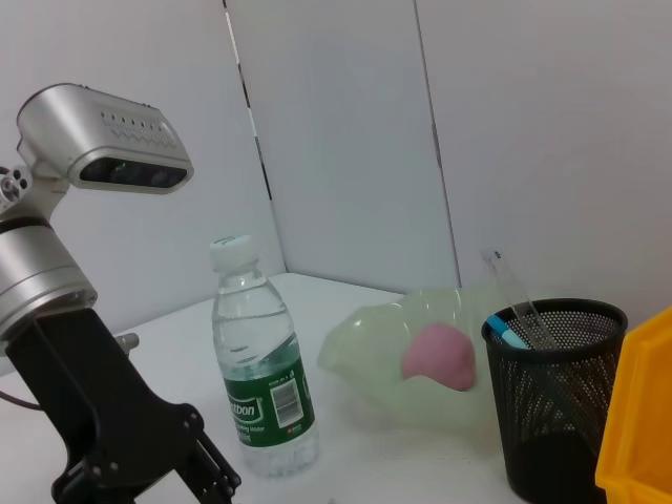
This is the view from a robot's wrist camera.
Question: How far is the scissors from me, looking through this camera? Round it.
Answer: scissors not visible

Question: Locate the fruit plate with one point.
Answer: (362,352)

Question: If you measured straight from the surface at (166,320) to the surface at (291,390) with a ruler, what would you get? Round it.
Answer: around 52 centimeters

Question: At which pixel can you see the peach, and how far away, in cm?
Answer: (441,352), 53 centimeters

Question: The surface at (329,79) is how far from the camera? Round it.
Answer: around 82 centimeters

